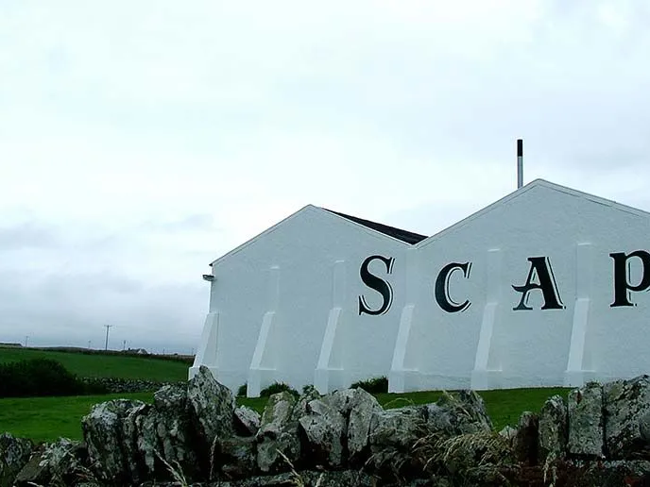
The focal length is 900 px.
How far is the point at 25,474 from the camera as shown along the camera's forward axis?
10.1 meters

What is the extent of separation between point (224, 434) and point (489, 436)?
9.35 ft

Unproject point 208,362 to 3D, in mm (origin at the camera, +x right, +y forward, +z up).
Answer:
(-4565, 35513, -4684)

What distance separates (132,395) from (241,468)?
25.5 m

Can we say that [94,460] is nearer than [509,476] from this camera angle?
No

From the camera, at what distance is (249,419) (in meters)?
9.71

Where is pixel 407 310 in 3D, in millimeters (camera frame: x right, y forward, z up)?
(2739, 29827, -2206)

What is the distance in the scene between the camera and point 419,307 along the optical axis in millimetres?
29910

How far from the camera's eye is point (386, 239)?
31.3 metres

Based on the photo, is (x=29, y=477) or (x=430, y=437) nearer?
(x=430, y=437)

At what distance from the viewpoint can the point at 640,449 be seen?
24.3ft

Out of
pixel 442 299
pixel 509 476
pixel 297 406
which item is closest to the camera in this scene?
pixel 509 476

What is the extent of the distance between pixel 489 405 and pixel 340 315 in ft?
37.7

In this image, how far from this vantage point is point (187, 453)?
928 centimetres

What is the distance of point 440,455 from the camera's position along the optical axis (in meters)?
8.12

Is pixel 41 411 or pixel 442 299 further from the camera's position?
pixel 442 299

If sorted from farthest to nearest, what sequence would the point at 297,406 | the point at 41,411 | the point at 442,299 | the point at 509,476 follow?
the point at 442,299
the point at 41,411
the point at 297,406
the point at 509,476

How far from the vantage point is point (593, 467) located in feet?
24.4

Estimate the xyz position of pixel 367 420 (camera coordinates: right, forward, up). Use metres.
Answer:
(0.41, 8.82, -1.73)

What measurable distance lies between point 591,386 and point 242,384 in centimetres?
2764

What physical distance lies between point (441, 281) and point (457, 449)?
71.4 feet

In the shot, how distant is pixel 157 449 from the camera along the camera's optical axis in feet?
30.8

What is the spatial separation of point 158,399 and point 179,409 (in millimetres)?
267
